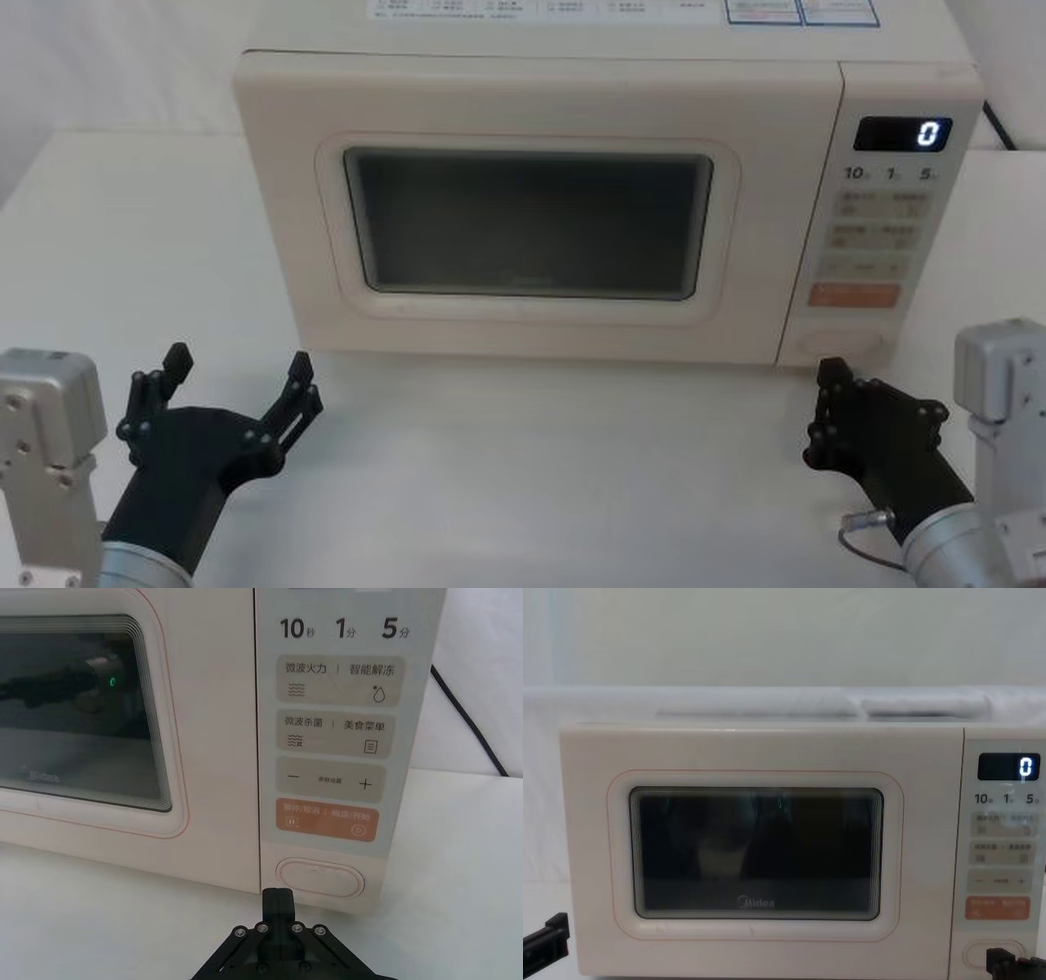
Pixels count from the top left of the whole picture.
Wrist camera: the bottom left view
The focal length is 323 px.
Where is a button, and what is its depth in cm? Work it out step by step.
Location: (319, 877)
Edge pixels: (276, 870), (364, 885)
Apparent size = sqrt((364 - 276)^2 + (885 - 870)^2) = 89 px
Real size ≈ 5.7 cm
Distance = focal length * real size / apparent size = 323 * 5.7 / 89 = 20.7 cm
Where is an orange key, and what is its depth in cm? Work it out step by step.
Location: (327, 819)
Edge pixels: (275, 813), (378, 826)
Apparent size = sqrt((378 - 275)^2 + (826 - 813)^2) = 104 px
Real size ≈ 6.0 cm
Distance = focal length * real size / apparent size = 323 * 6.0 / 104 = 18.6 cm
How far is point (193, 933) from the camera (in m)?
0.23
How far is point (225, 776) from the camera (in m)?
0.20
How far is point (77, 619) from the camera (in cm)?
17.6
